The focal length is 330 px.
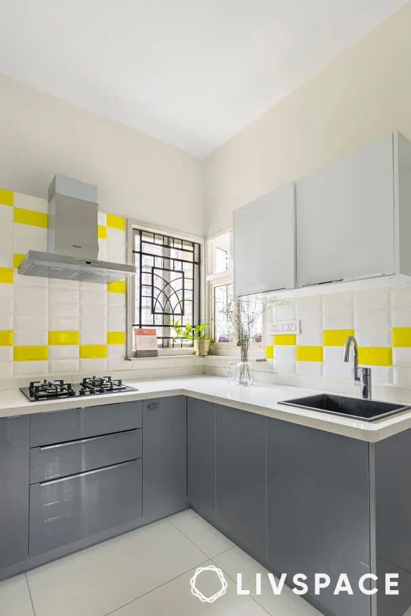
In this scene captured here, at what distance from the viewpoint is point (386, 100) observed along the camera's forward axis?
1901mm

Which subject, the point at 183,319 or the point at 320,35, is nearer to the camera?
the point at 320,35

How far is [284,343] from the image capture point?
240cm

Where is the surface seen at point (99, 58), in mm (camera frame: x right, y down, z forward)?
(-681, -1608, 2137)

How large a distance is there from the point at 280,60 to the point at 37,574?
3275 mm

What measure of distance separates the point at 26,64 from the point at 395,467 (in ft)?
10.1

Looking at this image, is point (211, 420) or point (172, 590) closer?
point (172, 590)

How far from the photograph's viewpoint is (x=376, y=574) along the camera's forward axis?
3.95 ft

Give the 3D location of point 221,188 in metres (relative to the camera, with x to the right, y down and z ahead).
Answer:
(0.15, -1.12, 3.11)

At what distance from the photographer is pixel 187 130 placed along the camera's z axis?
290 centimetres

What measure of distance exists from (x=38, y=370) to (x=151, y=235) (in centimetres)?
146

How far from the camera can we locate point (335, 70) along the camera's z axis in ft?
7.09

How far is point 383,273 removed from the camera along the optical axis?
1.50 meters

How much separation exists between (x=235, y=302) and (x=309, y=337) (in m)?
0.59

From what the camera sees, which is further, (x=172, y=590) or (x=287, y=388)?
(x=287, y=388)

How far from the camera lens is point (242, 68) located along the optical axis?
223 centimetres

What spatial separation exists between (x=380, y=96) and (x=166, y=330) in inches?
89.7

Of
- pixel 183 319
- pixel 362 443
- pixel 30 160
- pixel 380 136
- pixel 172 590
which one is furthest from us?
pixel 183 319

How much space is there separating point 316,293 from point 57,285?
1.78 meters

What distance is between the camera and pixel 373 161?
1.56 m

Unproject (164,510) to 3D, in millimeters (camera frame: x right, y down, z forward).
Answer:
(-260, 1295, 2125)

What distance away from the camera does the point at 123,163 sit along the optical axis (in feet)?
9.20

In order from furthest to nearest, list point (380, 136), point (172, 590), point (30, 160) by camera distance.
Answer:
point (30, 160) > point (380, 136) > point (172, 590)
